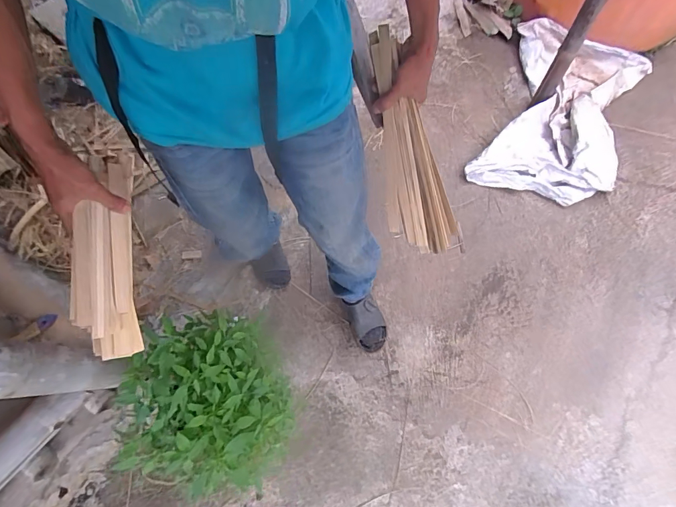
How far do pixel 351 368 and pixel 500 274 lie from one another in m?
0.591

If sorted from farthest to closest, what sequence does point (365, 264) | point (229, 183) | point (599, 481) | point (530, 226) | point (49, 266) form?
point (530, 226)
point (49, 266)
point (599, 481)
point (365, 264)
point (229, 183)

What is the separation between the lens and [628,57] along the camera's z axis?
5.058 ft

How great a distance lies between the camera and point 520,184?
138.8 cm

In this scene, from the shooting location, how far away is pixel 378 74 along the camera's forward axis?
636mm

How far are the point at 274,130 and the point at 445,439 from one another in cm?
98.1

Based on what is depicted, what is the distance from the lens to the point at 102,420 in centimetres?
102.2

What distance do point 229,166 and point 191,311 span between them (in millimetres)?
705

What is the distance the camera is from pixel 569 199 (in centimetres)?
137.4

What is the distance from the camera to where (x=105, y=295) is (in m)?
0.561

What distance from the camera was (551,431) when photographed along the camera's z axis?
3.599ft

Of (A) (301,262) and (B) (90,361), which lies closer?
(B) (90,361)

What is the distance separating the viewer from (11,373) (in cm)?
62.3

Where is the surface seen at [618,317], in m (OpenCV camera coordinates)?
(0.890, 0.204, 1.222)

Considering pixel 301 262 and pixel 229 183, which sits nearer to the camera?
pixel 229 183

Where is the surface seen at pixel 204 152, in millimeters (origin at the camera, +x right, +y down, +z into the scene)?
(-198, -150, 574)

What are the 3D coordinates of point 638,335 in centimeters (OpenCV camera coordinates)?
(92.5, 25.4, 118.4)

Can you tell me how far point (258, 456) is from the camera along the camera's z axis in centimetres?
77.8

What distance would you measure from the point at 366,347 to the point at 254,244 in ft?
1.709

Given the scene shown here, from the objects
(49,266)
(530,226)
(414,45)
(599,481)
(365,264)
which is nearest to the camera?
(414,45)

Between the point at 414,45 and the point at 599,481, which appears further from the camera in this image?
the point at 599,481

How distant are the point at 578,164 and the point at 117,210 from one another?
1442 mm

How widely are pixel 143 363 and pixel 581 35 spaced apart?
1.519 m
